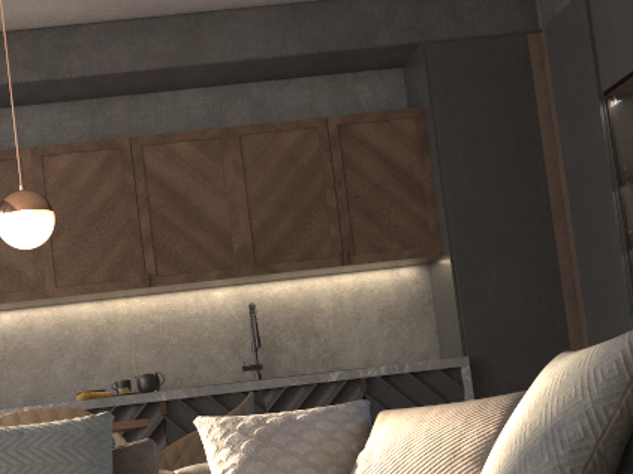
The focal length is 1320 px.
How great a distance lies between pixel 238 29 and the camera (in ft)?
24.8

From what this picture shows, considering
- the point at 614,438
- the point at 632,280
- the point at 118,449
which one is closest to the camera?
the point at 614,438

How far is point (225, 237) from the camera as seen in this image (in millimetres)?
7498

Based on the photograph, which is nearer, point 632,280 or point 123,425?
point 123,425

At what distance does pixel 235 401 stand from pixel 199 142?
59.3 inches

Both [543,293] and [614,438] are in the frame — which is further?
[543,293]

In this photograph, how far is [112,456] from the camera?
11.7 ft

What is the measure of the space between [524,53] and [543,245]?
1105 millimetres

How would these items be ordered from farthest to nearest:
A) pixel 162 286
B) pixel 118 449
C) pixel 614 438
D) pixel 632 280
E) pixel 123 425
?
pixel 162 286, pixel 632 280, pixel 123 425, pixel 118 449, pixel 614 438

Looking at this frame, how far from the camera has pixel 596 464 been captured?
93.0 inches

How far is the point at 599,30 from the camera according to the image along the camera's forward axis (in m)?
7.03

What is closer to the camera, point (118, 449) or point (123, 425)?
point (118, 449)

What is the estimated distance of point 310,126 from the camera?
767cm

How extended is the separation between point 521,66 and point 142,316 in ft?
8.47

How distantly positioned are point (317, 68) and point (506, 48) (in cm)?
107

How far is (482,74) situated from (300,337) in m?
1.82

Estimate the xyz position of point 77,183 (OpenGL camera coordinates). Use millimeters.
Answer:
(-1351, 306, -7415)

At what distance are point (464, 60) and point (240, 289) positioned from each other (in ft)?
5.97

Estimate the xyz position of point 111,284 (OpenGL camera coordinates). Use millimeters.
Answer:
(-1148, -267, -7347)

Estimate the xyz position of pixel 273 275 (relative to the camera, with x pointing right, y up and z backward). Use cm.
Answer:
(-25, -22, -759)

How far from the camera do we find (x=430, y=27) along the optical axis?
7726 millimetres

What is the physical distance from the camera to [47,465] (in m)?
3.39

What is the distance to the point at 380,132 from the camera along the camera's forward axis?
774cm
